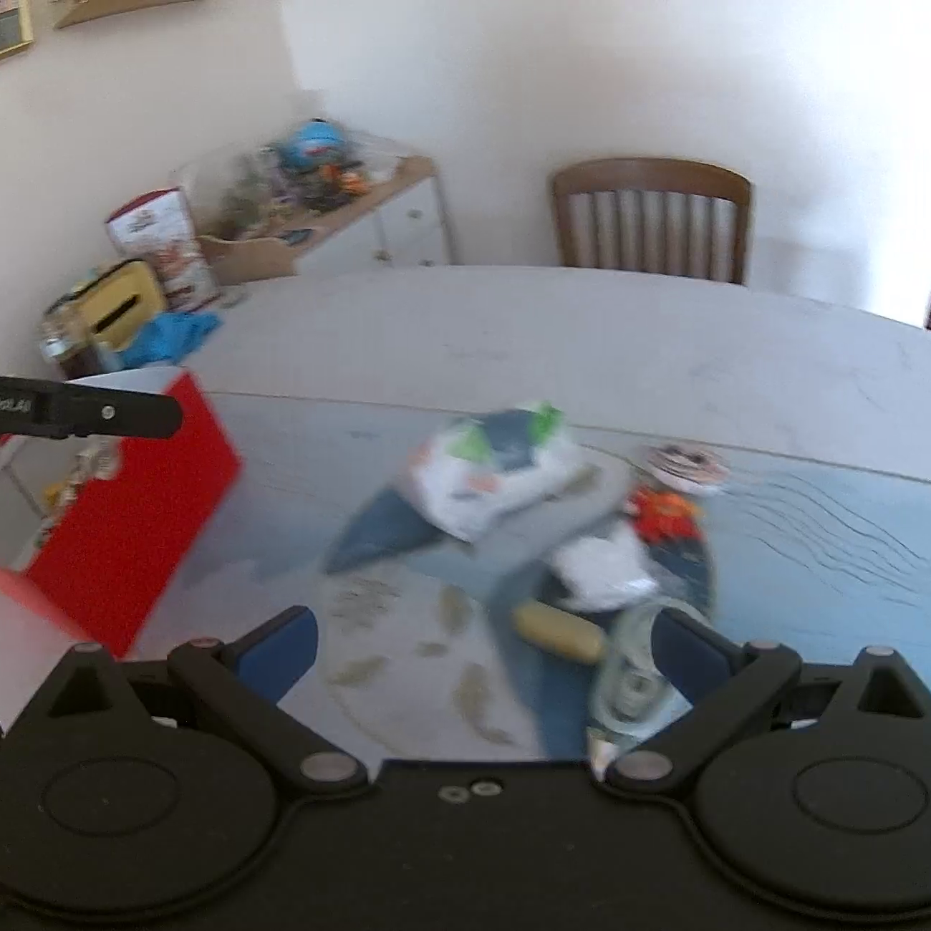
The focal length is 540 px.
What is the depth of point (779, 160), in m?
0.891
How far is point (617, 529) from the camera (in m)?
0.308
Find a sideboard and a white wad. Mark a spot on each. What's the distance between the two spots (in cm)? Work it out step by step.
Sideboard: at (331, 221), depth ≈ 93.9 cm
White wad: at (600, 566), depth ≈ 28.9 cm
Gap in the image plane ≈ 68.5 cm
Depth gap = 93.9 − 28.9 = 65.0 cm
Total distance = √(gap in the image plane² + depth gap²) = √(68.5² + 65.0²) = 94.4 cm
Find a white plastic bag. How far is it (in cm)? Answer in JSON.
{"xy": [493, 473], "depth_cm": 33.2}
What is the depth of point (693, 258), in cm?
108.2
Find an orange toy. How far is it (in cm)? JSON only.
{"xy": [664, 513], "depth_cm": 31.3}
